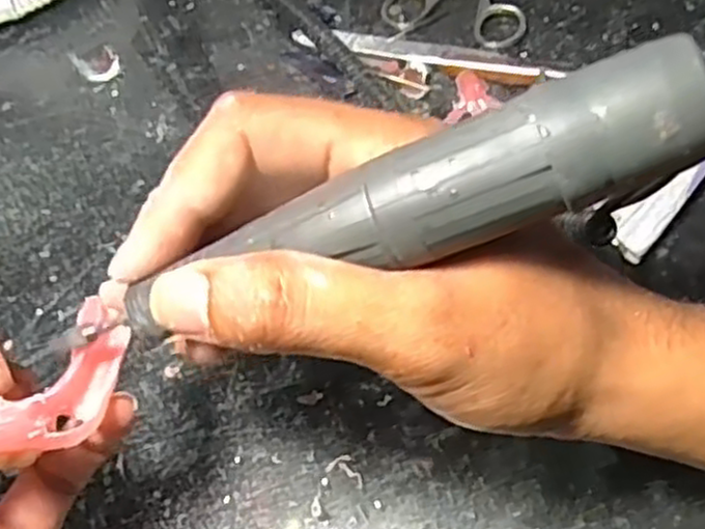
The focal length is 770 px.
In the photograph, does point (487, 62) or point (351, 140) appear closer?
point (351, 140)

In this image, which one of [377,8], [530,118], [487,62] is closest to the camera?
[530,118]

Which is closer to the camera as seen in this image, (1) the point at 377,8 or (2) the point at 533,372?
(2) the point at 533,372

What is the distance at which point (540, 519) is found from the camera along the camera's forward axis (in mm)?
253

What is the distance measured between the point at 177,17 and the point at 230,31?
31 mm

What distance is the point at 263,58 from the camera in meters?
0.396

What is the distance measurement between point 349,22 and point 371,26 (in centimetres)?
1.2

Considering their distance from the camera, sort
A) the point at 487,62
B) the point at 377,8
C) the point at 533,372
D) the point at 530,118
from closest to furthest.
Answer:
the point at 530,118
the point at 533,372
the point at 487,62
the point at 377,8

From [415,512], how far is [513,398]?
0.099 metres

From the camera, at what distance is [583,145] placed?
0.496 ft

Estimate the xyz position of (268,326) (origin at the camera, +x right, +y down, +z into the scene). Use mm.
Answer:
(-16, 13, 164)

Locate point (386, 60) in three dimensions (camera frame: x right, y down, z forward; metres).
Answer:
(0.019, -0.097, 0.375)

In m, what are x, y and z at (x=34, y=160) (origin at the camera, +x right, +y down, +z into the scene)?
(-0.144, -0.048, 0.382)

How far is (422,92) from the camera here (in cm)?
36.3

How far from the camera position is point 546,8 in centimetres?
38.6

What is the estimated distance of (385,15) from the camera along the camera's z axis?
39.9cm

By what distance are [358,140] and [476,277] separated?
4.5 centimetres

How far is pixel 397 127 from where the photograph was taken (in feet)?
0.631

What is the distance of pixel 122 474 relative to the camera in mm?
287

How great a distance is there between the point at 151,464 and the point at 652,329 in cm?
18.6

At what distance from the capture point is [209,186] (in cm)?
19.1

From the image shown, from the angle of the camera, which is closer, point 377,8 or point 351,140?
point 351,140

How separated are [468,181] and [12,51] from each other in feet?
1.118
